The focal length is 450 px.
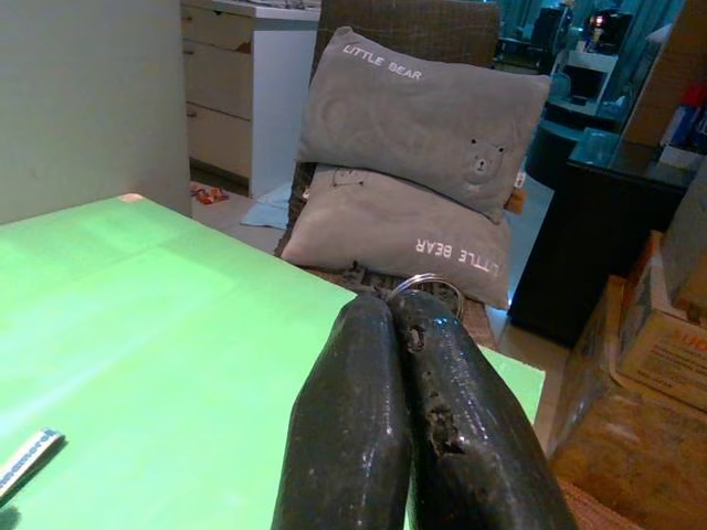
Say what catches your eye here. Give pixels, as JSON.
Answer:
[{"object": "metal ring", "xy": [419, 285]}]

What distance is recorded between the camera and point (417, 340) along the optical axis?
0.073 metres

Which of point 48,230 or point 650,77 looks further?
point 650,77

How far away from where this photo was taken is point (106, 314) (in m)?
0.430

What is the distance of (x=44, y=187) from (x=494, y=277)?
668 millimetres

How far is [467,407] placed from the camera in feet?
0.202

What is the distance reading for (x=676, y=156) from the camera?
42.44 inches

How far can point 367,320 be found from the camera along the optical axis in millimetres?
76

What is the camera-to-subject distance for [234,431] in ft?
1.101

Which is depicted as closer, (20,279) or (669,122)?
(20,279)

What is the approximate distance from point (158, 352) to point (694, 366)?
0.790 m

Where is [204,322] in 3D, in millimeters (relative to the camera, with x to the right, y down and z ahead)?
(-145, 60, 438)

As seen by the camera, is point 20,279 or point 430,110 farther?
point 430,110

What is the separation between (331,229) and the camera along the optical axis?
2.581ft

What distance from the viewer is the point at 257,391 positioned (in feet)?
1.221

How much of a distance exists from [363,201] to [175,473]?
58.0cm

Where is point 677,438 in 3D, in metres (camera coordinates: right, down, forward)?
(0.551, 0.300, 0.754)

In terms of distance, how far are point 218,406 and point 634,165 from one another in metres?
1.112
